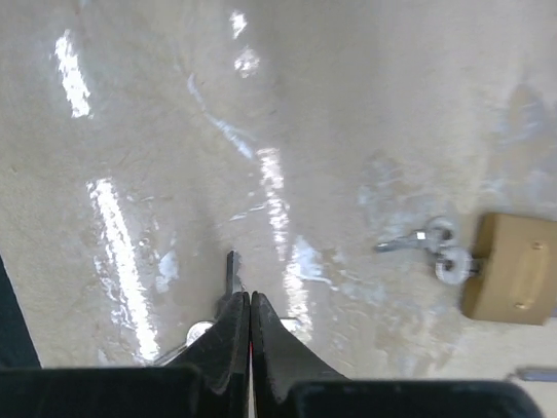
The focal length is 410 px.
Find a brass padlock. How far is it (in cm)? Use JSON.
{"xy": [521, 254], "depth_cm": 20.2}
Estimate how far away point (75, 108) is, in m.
0.177
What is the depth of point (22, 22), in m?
0.168
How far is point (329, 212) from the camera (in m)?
0.201
